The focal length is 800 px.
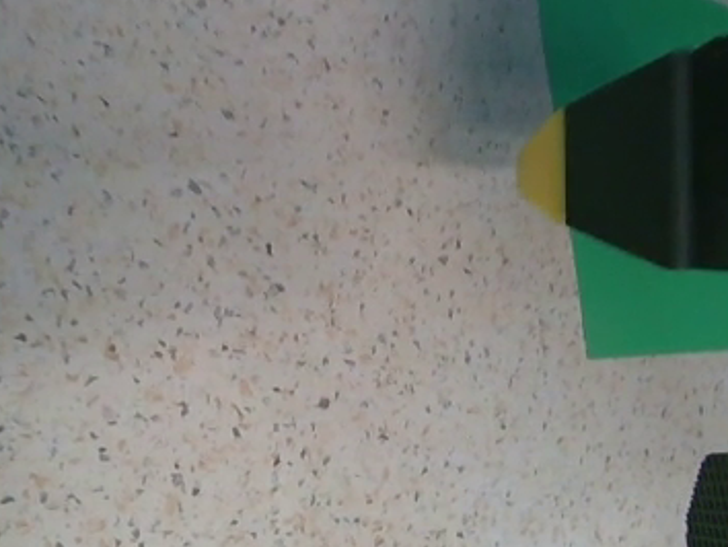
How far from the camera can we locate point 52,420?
0.19 metres

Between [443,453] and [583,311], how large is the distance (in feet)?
0.31

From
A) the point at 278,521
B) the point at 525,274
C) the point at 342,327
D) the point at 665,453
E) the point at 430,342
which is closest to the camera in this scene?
the point at 278,521

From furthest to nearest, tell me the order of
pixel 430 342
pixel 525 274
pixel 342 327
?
1. pixel 525 274
2. pixel 430 342
3. pixel 342 327

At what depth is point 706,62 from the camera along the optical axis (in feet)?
0.72

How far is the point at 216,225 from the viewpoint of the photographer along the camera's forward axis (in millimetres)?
227

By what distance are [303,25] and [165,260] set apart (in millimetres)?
96

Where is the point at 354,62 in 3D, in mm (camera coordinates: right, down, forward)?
(-3, -72, 270)

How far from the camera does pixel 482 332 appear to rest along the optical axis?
0.951ft

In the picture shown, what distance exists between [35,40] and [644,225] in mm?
172

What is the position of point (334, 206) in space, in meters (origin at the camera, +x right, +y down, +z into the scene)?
(-0.010, -0.022, 0.256)

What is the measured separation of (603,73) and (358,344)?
19.5cm

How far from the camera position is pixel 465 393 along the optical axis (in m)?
0.28

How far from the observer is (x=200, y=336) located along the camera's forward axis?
21.9cm

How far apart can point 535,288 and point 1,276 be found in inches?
7.76

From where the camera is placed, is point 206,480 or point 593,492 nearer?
point 206,480

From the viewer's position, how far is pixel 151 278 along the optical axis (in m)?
0.21

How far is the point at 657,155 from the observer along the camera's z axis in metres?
0.22

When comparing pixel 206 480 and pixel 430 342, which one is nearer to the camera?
pixel 206 480

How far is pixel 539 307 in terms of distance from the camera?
312 mm

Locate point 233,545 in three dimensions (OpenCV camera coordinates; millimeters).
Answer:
(-35, 72, 217)

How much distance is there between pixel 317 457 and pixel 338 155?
9.4 cm

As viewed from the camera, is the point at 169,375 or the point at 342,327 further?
the point at 342,327
